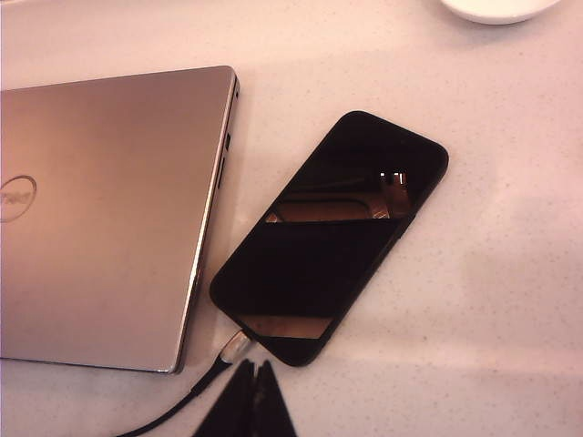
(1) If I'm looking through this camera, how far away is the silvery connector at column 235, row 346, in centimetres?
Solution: 24.4 centimetres
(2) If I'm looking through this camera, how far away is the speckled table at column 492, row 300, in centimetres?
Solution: 22.8 centimetres
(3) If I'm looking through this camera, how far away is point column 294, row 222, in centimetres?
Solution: 26.5 centimetres
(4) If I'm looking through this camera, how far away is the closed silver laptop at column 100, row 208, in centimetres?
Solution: 29.0 centimetres
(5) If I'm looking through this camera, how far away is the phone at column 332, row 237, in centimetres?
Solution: 25.5 centimetres
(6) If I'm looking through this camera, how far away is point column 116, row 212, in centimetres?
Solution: 28.6 centimetres
